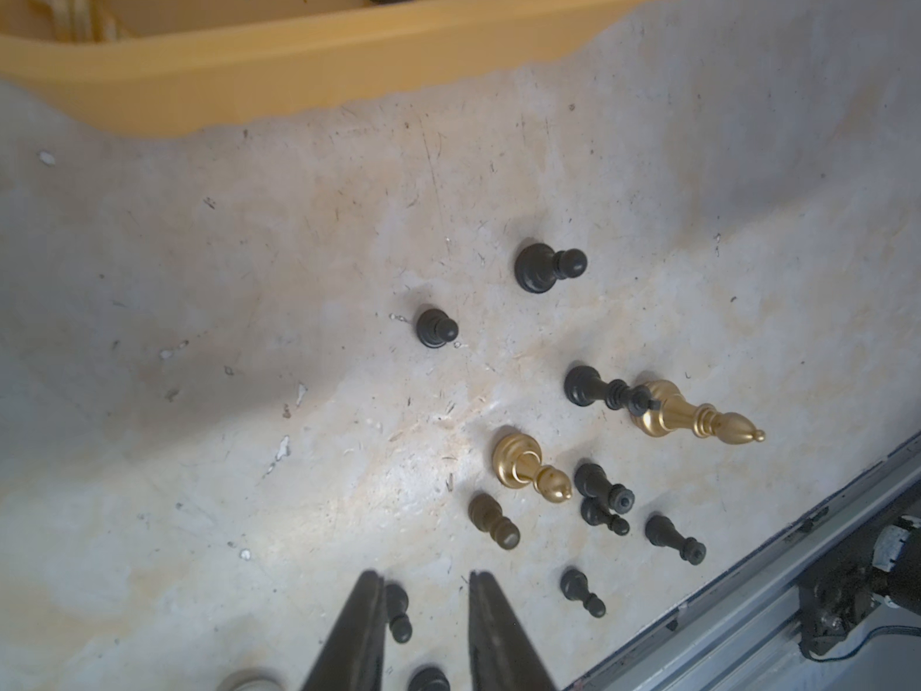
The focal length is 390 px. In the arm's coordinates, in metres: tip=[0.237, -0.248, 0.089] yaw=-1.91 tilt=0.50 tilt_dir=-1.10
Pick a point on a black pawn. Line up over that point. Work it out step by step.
Black pawn: pixel (397, 612)
Where the gripper would land: (349, 466)
Offset right in the image: about 0.019 m
Offset up in the image: about -0.062 m
Image right, in the arm's axes = (cos(yaw), sin(yaw)) = (cos(-1.91), sin(-1.91)) = (-0.333, -0.943)
Image up, in the arm's axes = (-sin(yaw), cos(yaw)) = (0.943, -0.333)
Move = offset right * image right + offset up * image up = 0.019 * (-0.333, -0.943) + (-0.062) * (0.943, -0.333) = (-0.065, 0.003) m
New position = tip + move = (0.237, -0.248) + (-0.065, 0.003) = (0.172, -0.245) m
Distance to move = sqrt((-0.065)^2 + 0.003^2) = 0.065 m
Lined up before moving (within 0.02 m)? 0.065 >= 0.02, so no
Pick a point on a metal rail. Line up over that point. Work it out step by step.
Metal rail: pixel (751, 597)
Where the gripper would land: (349, 466)
Offset right in the image: about 0.276 m
Offset up in the image: about -0.123 m
Image right, in the arm's axes = (cos(yaw), sin(yaw)) = (cos(-1.91), sin(-1.91)) = (-0.333, -0.943)
Image up, in the arm's axes = (-sin(yaw), cos(yaw)) = (0.943, -0.333)
Move = offset right * image right + offset up * image up = 0.276 * (-0.333, -0.943) + (-0.123) * (0.943, -0.333) = (-0.208, -0.219) m
New position = tip + move = (0.237, -0.248) + (-0.208, -0.219) = (0.029, -0.467) m
Distance to move = sqrt((-0.208)^2 + (-0.219)^2) = 0.302 m
Lined up before moving (within 0.02 m)? 0.302 >= 0.02, so no
